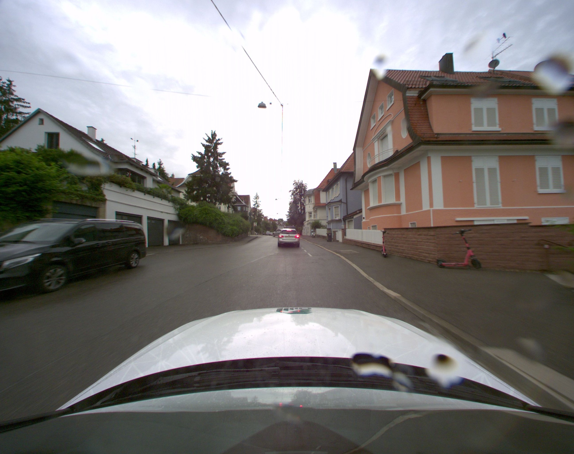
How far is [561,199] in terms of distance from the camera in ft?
36.4

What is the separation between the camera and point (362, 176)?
53.5 feet

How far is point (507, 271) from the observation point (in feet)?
19.6

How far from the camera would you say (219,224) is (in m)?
22.3

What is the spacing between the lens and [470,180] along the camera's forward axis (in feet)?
36.1

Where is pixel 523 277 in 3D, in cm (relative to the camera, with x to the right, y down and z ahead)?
(556, 122, 514)

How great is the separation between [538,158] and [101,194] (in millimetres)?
24345

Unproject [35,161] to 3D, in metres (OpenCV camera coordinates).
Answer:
(-10.26, -2.52, 8.61)

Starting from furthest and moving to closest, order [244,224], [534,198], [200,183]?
[200,183], [244,224], [534,198]

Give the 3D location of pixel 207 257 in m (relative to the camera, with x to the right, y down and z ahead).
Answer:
(-4.57, 1.70, 11.76)

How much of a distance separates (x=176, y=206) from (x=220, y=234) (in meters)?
5.14

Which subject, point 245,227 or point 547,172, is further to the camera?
point 245,227

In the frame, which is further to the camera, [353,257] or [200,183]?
[200,183]

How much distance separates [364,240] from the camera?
14.9m

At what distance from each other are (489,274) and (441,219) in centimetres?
568

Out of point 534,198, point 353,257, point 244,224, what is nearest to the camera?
point 353,257

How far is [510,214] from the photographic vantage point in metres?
11.0

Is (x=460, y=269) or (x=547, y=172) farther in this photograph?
(x=547, y=172)

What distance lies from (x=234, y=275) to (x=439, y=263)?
6.85 m

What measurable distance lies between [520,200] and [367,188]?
939 cm

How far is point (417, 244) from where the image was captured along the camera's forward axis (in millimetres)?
8907

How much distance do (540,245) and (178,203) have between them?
984 inches

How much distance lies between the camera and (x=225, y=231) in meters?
22.4
